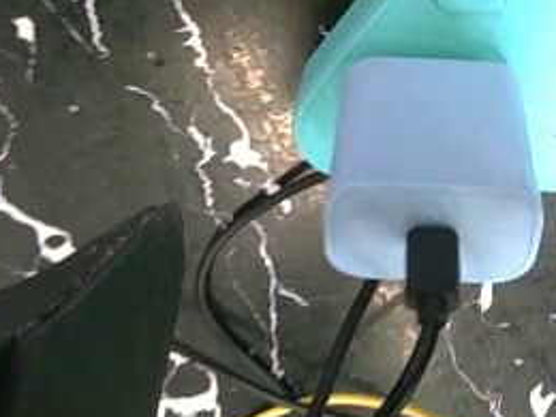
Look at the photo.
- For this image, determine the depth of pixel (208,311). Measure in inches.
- 10.6 in from the camera.
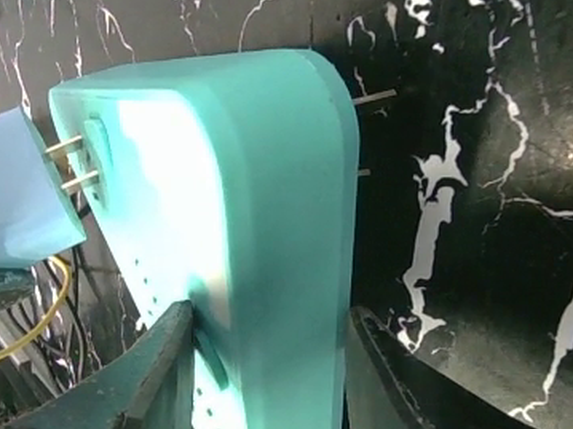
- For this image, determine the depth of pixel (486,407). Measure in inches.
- 3.3 in from the camera.
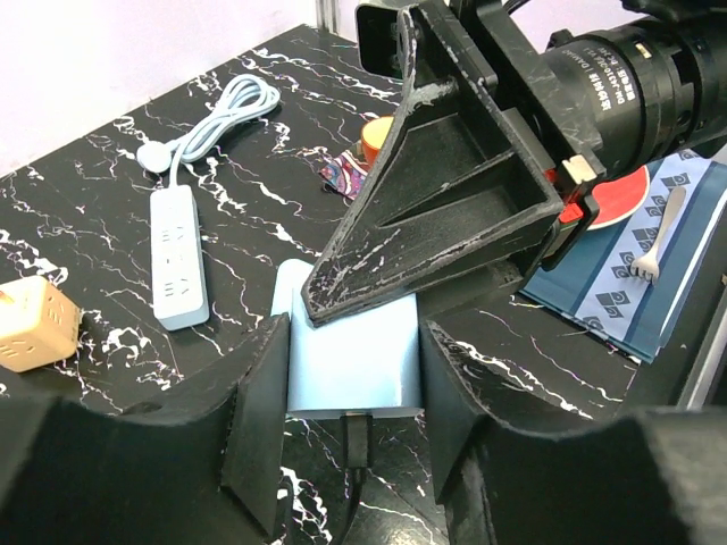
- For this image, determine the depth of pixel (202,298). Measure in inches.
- 15.9 in from the camera.
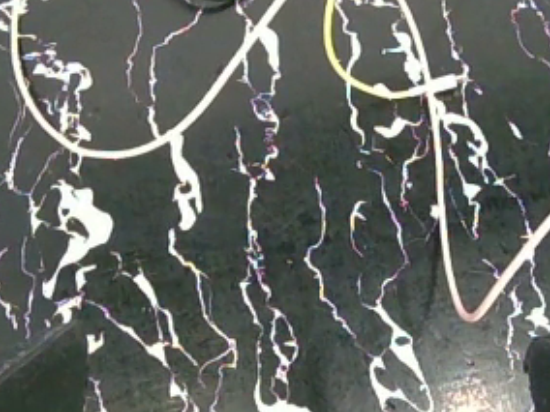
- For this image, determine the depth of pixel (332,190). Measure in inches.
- 14.8 in from the camera.
